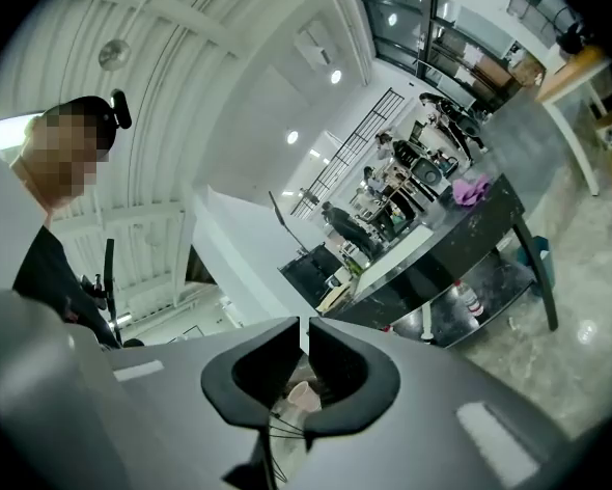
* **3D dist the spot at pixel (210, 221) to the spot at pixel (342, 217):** 1333 mm
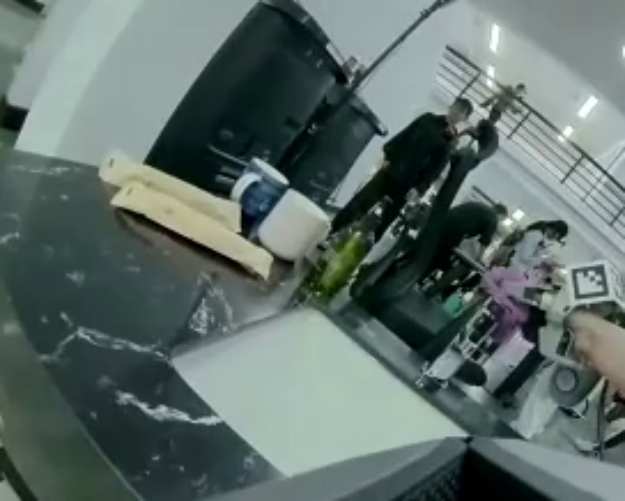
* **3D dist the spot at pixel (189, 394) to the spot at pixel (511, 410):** 2642 mm
